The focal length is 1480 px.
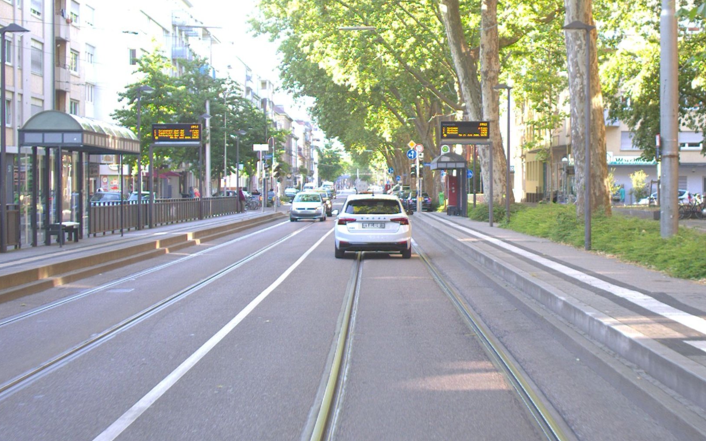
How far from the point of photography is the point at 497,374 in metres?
12.1

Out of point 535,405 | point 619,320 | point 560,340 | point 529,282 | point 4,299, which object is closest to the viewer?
point 535,405

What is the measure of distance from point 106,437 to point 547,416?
120 inches

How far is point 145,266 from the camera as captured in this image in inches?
1122

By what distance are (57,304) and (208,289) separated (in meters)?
3.16

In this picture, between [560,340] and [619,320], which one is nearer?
[619,320]

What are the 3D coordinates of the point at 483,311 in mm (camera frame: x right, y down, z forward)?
(1622, 1125, 18411)

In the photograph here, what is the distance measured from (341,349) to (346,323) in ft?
9.36

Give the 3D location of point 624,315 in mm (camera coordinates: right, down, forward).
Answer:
(2523, 879, 13736)

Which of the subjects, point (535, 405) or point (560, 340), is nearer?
point (535, 405)

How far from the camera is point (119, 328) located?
53.0 feet

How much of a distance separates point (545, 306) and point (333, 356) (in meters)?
4.57

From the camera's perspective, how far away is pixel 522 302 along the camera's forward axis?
19255 millimetres

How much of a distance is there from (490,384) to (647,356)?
1.22 m

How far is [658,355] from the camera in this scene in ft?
35.4

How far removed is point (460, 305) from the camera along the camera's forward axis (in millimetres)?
19386

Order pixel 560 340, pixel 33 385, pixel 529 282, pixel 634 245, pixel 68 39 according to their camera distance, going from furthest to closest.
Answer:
pixel 68 39 > pixel 634 245 > pixel 529 282 > pixel 560 340 > pixel 33 385

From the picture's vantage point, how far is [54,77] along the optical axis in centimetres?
7403

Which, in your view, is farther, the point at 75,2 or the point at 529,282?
the point at 75,2

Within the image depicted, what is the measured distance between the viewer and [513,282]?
21739mm

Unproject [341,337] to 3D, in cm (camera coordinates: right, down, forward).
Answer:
(-12, 120, 1527)

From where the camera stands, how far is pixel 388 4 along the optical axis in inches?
3112

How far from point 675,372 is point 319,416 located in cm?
246
